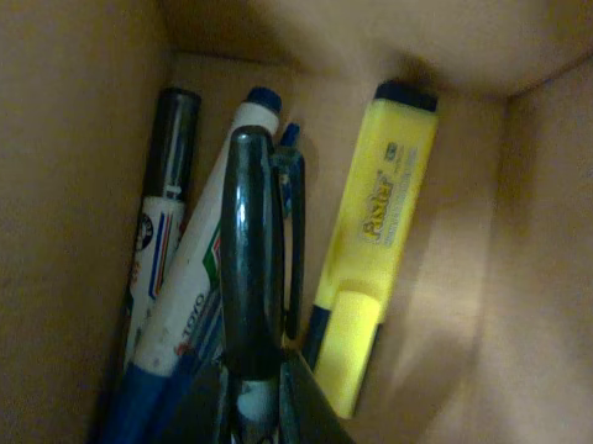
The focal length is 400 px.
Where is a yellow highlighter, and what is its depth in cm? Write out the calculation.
Pixel: (399, 122)
Edge pixels: (331, 238), (399, 257)
Apparent size = √((399 − 331)² + (257 − 238)²) = 71 px
Physical size ≈ 2.5 cm
Distance = focal length × physical size ÷ apparent size = 400 × 2.5 ÷ 71 = 14.1 cm
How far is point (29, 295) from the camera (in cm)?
7.6
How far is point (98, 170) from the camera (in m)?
0.10
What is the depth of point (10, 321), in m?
0.07
